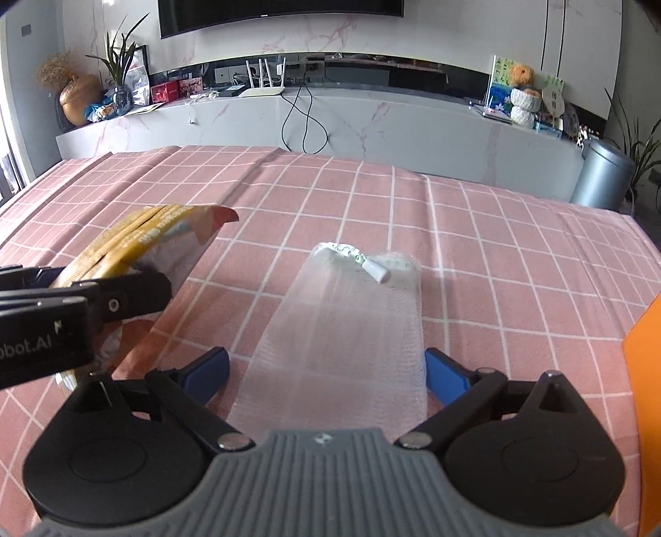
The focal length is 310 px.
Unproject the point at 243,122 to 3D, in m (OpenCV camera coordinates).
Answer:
(-0.372, -0.710, 1.249)

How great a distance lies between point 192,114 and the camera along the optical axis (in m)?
1.246

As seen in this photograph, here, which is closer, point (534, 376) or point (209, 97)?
point (534, 376)

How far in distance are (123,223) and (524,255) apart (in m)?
0.288

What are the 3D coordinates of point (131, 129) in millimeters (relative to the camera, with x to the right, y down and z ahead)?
(-1087, -836, 1339)

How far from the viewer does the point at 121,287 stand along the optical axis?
0.337 feet

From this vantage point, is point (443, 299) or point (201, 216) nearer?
point (201, 216)

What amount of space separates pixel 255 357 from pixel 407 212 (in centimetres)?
17.9

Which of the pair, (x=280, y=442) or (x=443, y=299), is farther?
(x=443, y=299)

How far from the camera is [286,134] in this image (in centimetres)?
125.6

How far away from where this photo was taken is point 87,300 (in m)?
0.085

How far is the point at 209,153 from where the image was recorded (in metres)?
0.380

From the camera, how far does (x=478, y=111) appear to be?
1099 millimetres

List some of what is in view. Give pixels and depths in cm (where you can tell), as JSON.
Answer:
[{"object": "mesh pouch", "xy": [342, 330]}, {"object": "bin", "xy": [603, 174]}, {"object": "long cabinet", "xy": [372, 120], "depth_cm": 114.6}]

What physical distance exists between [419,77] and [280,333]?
1.478 metres

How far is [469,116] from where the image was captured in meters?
1.033

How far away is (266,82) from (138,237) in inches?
58.10

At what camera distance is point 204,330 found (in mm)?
170
